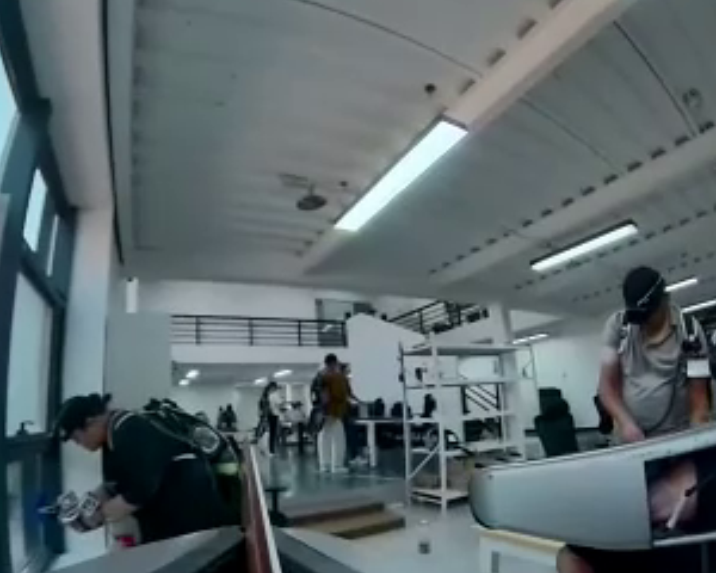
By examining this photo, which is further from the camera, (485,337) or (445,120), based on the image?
(485,337)

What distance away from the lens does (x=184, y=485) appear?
3.875 ft

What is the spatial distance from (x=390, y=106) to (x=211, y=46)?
1.069 m

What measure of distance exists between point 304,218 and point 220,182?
898 millimetres

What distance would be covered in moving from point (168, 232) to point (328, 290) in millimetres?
1941

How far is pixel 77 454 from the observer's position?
4.638ft

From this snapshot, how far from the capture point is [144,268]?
125.71 inches

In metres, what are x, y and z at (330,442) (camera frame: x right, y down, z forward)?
(-0.306, 2.137, 4.693)

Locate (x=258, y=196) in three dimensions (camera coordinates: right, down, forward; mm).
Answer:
(-758, -734, 2828)

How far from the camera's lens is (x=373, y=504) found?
332.1 cm

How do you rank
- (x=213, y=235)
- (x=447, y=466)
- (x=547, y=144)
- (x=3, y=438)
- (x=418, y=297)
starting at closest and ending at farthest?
1. (x=3, y=438)
2. (x=547, y=144)
3. (x=213, y=235)
4. (x=447, y=466)
5. (x=418, y=297)

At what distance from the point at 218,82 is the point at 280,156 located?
72.8 cm

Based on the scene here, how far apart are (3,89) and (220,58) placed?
40.28 inches

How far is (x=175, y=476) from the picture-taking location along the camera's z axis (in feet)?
3.857

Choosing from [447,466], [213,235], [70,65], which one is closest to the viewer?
[70,65]

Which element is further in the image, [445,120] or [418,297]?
[418,297]

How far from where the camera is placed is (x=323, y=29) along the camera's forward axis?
163.1cm

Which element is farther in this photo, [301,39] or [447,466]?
[447,466]

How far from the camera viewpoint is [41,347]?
1424 mm

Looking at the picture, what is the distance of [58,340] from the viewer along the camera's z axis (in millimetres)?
1583

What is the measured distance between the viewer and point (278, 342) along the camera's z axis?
551.7cm

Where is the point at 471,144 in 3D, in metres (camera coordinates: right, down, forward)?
(0.820, -1.003, 2.631)

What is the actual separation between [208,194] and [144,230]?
2.664 ft
